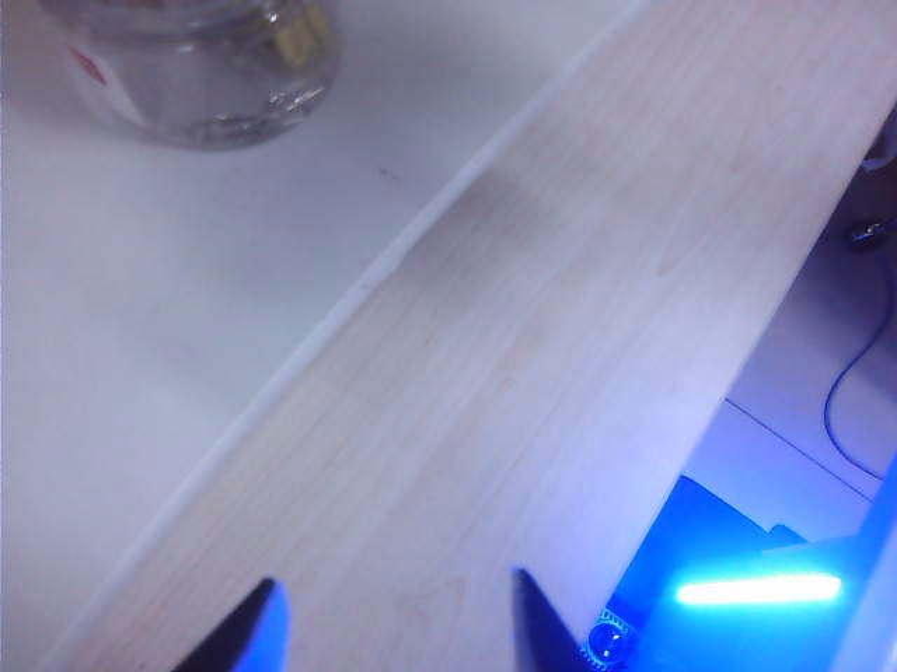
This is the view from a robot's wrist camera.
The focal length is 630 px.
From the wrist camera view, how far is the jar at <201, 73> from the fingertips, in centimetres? 22.7 cm
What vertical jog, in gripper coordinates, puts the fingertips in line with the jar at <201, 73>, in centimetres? up by 4.9 cm
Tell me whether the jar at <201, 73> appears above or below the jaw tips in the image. above
